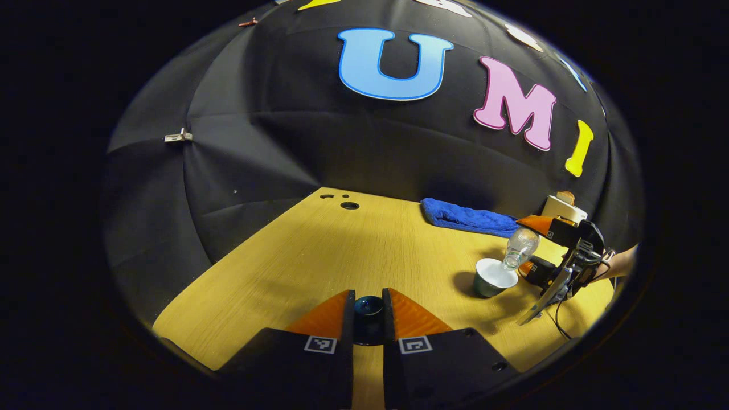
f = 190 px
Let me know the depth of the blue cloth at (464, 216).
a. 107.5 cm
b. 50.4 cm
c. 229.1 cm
b. 50.4 cm
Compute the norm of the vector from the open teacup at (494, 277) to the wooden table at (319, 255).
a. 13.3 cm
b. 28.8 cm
b. 28.8 cm
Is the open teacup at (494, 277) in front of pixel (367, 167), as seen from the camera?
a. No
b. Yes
b. Yes
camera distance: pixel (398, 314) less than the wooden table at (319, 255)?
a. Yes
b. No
a. Yes
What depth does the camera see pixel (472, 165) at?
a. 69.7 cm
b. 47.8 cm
b. 47.8 cm
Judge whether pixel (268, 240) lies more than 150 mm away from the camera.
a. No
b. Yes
b. Yes
